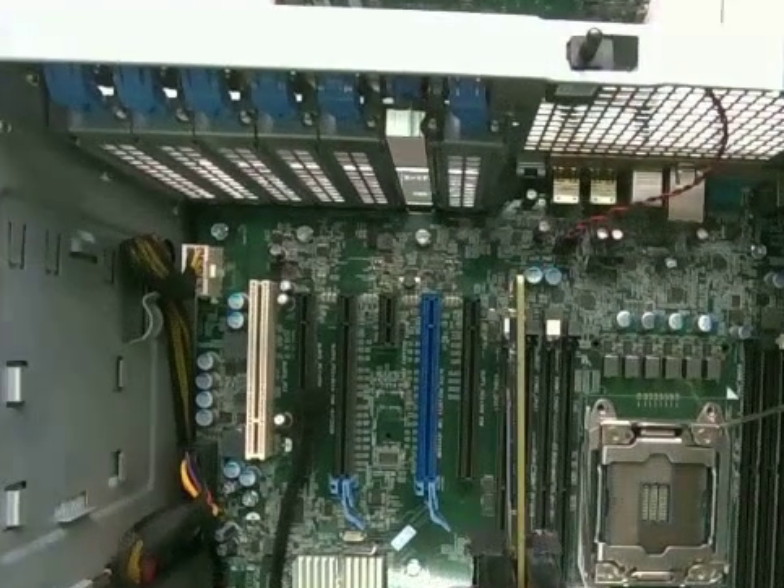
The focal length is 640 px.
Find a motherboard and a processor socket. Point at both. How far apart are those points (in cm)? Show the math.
Motherboard: at (362, 364), depth: about 32.1 cm
Processor socket: at (648, 517), depth: about 32.5 cm
Gap across the image: about 16.4 cm
Depth gap = 32.5 - 32.1 = 0.4 cm
Straight-line distance = sqrt(gap across the image^2 + depth gap^2) = sqrt(16.4^2 + 0.4^2) = 16.4 cm
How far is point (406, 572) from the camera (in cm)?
32.3
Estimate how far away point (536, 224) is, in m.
0.324
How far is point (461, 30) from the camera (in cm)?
16.9
